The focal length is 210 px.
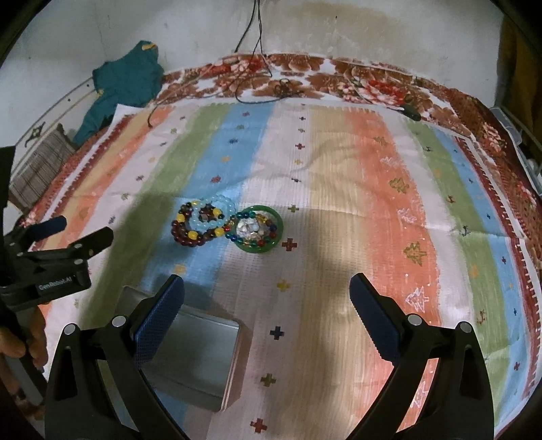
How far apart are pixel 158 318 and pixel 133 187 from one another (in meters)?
0.384

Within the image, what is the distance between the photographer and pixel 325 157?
365mm

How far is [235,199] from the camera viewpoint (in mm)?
321

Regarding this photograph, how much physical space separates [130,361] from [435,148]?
2.101 feet

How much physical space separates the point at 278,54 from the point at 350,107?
1.432 ft

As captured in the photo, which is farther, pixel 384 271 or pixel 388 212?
pixel 388 212

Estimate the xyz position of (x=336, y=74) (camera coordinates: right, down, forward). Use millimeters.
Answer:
(238, -532, 594)

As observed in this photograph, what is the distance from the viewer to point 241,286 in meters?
0.243

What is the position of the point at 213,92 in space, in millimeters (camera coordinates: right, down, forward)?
(-196, -444, 600)

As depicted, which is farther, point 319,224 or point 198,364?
point 319,224

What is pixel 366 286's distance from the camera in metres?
0.095

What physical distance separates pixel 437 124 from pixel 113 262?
93.3cm

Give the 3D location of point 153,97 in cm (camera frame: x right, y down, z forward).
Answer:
(-48.4, -51.2, 64.6)

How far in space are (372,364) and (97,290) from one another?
395 millimetres

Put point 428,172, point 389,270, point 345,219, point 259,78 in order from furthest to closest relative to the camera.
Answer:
point 259,78, point 428,172, point 345,219, point 389,270

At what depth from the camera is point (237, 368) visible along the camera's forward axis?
0.182 metres

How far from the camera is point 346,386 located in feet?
0.526

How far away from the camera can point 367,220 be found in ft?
0.928

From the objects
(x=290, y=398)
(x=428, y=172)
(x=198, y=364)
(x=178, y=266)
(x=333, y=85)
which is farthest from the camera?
(x=333, y=85)

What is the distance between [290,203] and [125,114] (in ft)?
2.507

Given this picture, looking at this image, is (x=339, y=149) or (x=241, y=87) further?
(x=241, y=87)

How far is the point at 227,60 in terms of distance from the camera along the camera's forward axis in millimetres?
689

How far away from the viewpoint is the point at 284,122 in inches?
17.72
